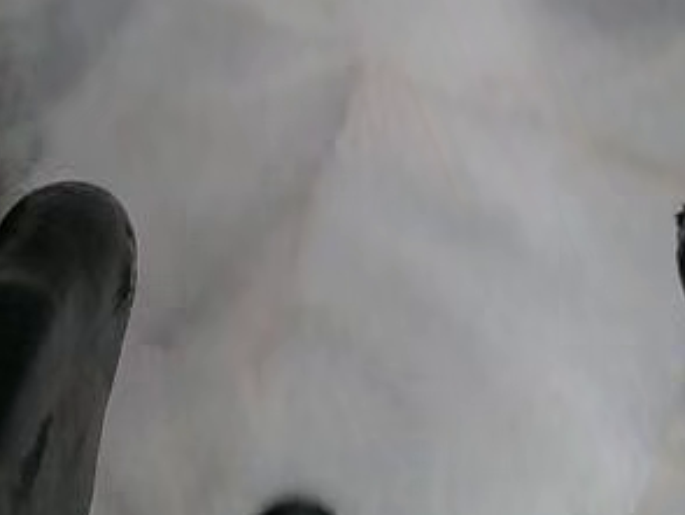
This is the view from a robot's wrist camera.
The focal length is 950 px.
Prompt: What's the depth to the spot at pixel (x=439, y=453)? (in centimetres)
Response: 62.2

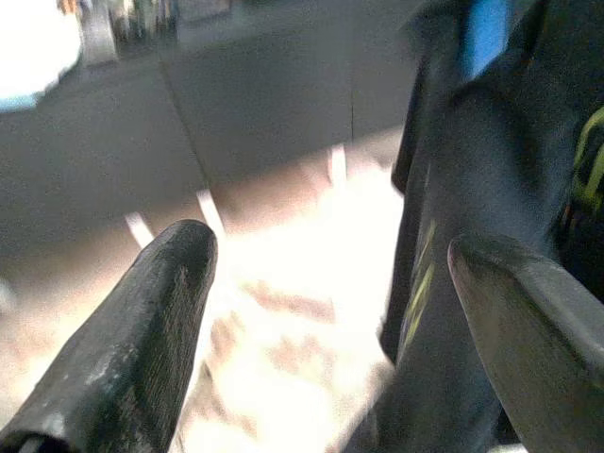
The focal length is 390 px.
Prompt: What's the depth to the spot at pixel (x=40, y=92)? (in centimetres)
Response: 61.7

